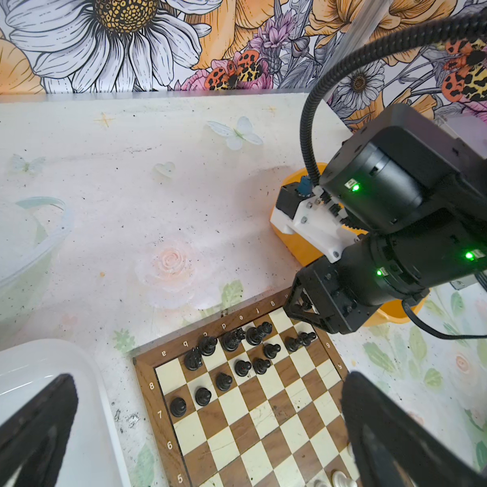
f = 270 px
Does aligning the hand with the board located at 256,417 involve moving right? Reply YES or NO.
YES
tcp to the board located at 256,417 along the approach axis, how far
About 116mm.
